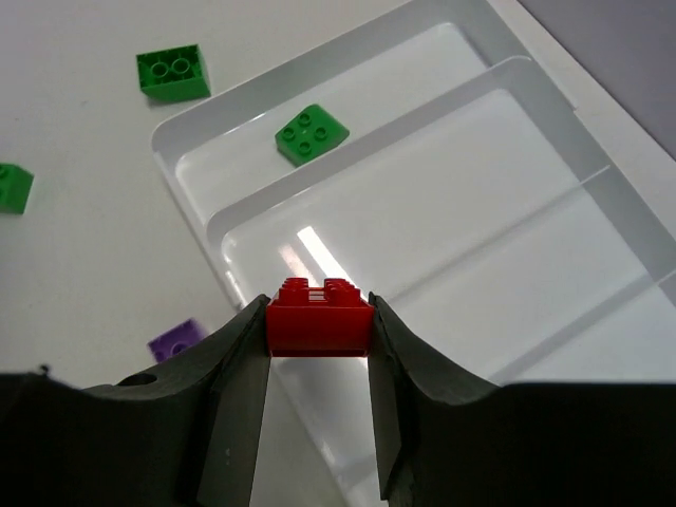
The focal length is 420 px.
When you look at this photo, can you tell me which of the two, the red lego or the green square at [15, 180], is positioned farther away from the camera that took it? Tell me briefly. Looks like the green square.
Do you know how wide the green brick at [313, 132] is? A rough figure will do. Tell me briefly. Around 2 inches, I'd say.
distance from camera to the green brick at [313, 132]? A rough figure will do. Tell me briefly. 12 inches.
